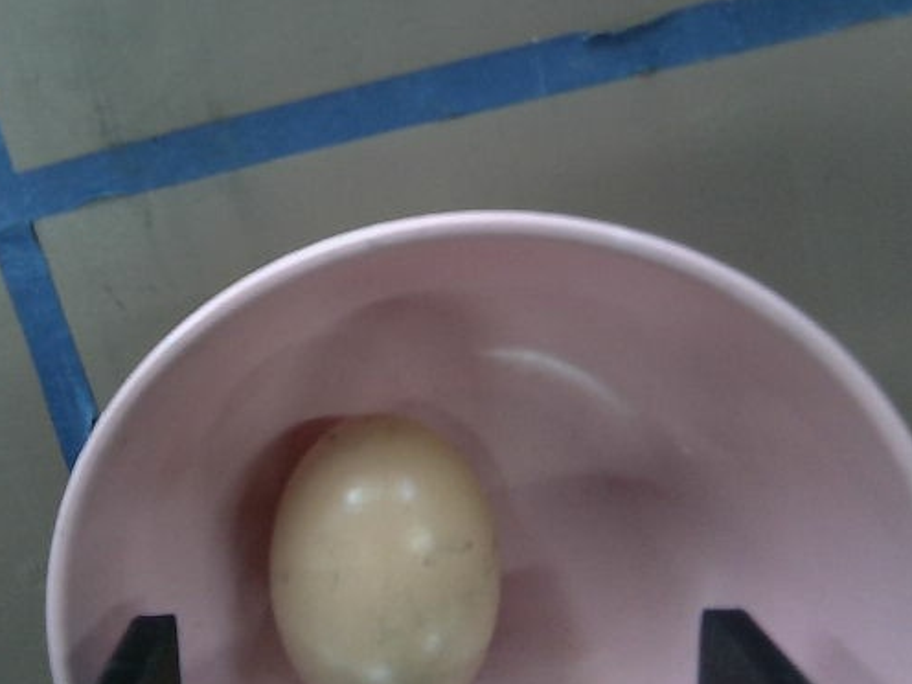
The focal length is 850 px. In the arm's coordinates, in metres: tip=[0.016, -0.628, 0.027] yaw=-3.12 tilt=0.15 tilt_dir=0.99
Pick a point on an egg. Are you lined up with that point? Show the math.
Egg: at (381, 569)
Going straight down, the gripper lands at: (432, 631)
Error right in the picture ≈ -0.009 m
Error up in the picture ≈ 0.017 m
Picture right, in the arm's axes = (cos(yaw), sin(yaw)) = (cos(-3.12), sin(-3.12)) = (-1.000, -0.022)
Picture up, in the arm's axes = (-sin(yaw), cos(yaw)) = (0.022, -1.000)
Move = error right · picture right + error up · picture up = -0.009 · (-1.000, -0.022) + 0.017 · (0.022, -1.000) = (0.009, -0.017) m
New position = tip + move = (0.016, -0.628) + (0.009, -0.017) = (0.025, -0.645) m
Length of the move = √(0.009² + (-0.017)²) = 0.019 m
Lined up (within 0.02 m)? 0.019 < 0.02, so yes
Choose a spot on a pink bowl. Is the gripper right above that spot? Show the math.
Pink bowl: at (657, 399)
Going straight down, the gripper lands at: (432, 631)
Error right in the picture ≈ 0.041 m
Error up in the picture ≈ 0.044 m
Picture right, in the arm's axes = (cos(yaw), sin(yaw)) = (cos(-3.12), sin(-3.12)) = (-1.000, -0.022)
Picture up, in the arm's axes = (-sin(yaw), cos(yaw)) = (0.022, -1.000)
Move = error right · picture right + error up · picture up = 0.041 · (-1.000, -0.022) + 0.044 · (0.022, -1.000) = (-0.040, -0.045) m
New position = tip + move = (0.016, -0.628) + (-0.040, -0.045) = (-0.024, -0.673) m
Length of the move = √((-0.040)² + (-0.045)²) = 0.060 m
Lined up (within 0.02 m)? 0.060 ≥ 0.02, so no
